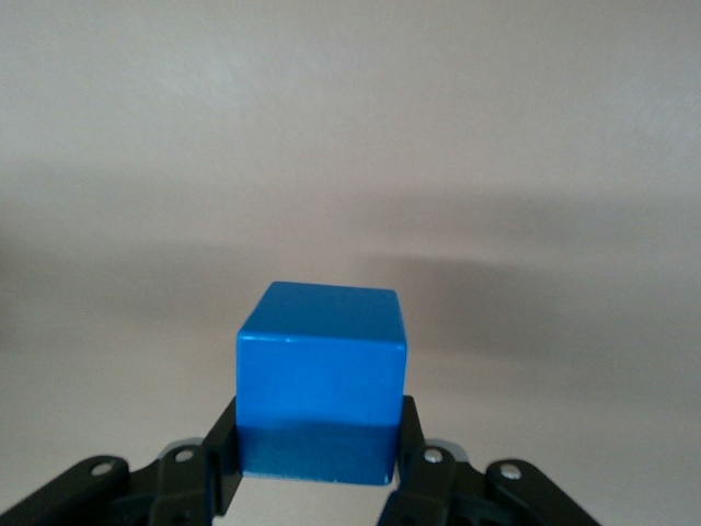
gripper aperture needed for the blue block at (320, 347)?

The physical width of the blue block at (320, 347) comes out to 5.1 centimeters.

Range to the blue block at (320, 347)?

Seen from the camera, the blue block at (320, 347) lies at a depth of 12.8 centimeters.

